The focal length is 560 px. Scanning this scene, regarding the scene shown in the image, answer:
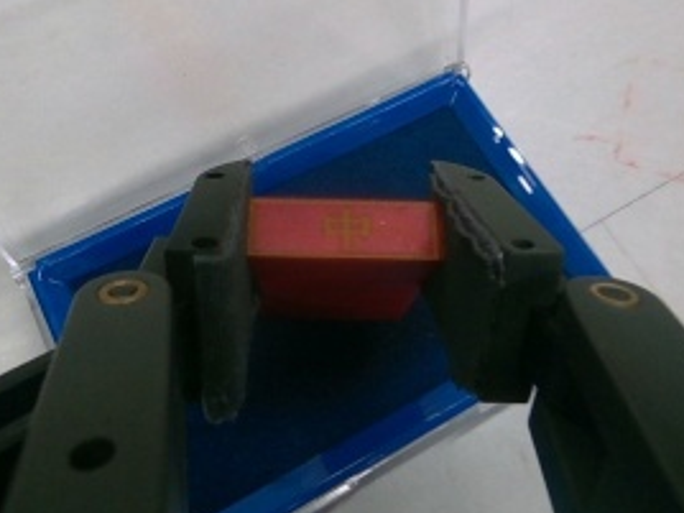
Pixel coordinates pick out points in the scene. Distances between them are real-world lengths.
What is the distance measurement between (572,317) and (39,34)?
0.608 ft

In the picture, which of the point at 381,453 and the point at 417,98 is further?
the point at 417,98

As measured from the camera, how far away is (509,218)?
3.53 inches

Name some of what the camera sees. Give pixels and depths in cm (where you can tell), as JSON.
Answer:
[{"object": "clear lid", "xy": [424, 31]}, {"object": "small red block", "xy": [345, 256], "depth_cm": 9.8}]

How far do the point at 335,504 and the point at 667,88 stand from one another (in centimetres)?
16.9

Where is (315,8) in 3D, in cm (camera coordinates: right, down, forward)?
(-1.0, -8.5, 19.1)

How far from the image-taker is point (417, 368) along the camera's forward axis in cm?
13.7

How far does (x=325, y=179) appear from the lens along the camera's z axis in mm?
154

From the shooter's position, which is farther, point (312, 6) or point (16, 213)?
point (312, 6)

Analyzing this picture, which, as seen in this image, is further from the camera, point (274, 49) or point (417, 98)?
point (274, 49)

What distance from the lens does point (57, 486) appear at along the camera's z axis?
0.048m

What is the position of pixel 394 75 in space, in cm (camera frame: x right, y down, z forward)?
(1.7, -6.0, 18.5)

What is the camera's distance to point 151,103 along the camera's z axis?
17.3cm

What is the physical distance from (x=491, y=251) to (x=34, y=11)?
17.9 cm

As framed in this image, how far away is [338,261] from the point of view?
3.92 inches

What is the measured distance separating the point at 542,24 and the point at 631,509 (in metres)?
0.178

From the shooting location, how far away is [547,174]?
17.6cm

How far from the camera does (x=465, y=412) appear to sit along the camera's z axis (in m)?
0.149
